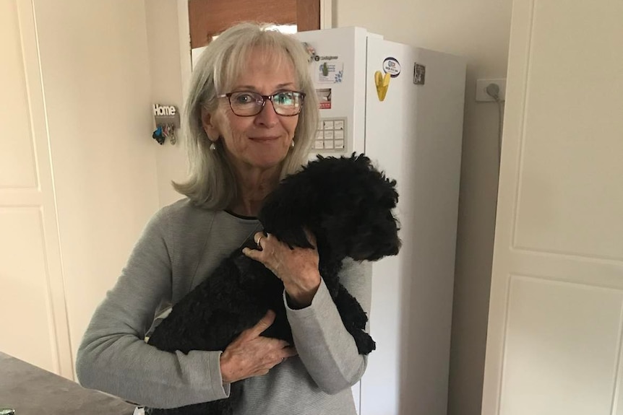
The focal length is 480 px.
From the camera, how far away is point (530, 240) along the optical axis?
58.2 inches

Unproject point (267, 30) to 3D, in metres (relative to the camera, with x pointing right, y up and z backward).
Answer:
(-0.08, 0.34, -0.92)

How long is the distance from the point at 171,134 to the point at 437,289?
1.88 metres

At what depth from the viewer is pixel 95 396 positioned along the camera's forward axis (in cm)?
106

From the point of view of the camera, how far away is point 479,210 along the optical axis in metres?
2.10

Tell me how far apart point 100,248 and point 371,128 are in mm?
1946

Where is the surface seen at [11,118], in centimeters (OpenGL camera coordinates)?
(-144, 43, -231)

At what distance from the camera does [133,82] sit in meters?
2.91

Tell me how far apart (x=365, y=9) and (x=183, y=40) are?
1.19 metres

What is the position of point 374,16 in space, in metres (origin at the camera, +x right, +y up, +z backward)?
(0.28, 0.87, -2.18)

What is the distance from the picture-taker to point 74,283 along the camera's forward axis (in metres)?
2.64

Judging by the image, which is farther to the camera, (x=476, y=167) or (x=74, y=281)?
(x=74, y=281)

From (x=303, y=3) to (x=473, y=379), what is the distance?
1930mm

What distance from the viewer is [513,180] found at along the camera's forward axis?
58.2 inches

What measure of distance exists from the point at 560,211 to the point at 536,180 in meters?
0.11

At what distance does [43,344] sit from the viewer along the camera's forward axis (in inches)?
99.8

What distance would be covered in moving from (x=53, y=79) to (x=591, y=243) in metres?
2.50

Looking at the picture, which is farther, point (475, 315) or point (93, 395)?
point (475, 315)

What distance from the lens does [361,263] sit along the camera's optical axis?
0.95m

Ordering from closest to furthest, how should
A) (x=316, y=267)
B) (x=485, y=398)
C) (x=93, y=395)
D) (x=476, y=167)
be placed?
(x=316, y=267) → (x=93, y=395) → (x=485, y=398) → (x=476, y=167)

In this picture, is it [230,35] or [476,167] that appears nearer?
[230,35]

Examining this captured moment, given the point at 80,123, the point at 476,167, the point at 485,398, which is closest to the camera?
the point at 485,398

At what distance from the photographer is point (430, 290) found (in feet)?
6.42
